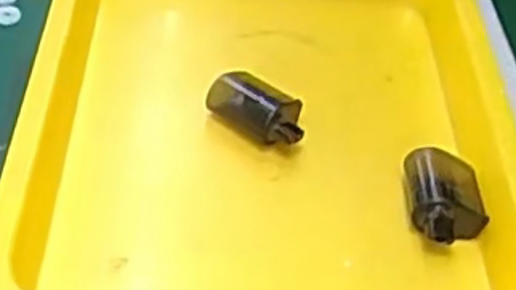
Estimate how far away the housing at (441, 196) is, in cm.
46.8
